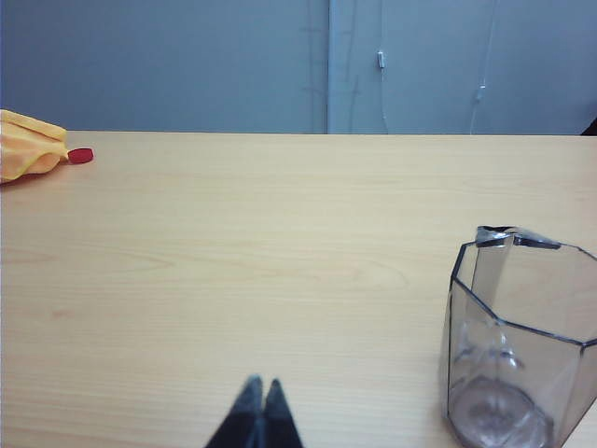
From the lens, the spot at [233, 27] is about 171.2 cm away.
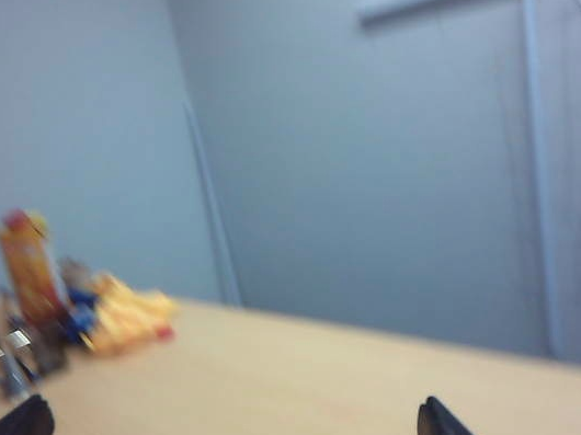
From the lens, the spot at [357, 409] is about 60.4 cm away.
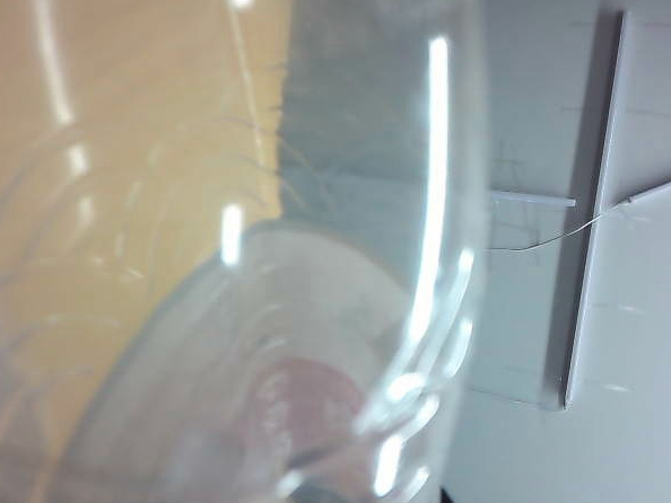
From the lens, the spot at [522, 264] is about 162.8 cm away.
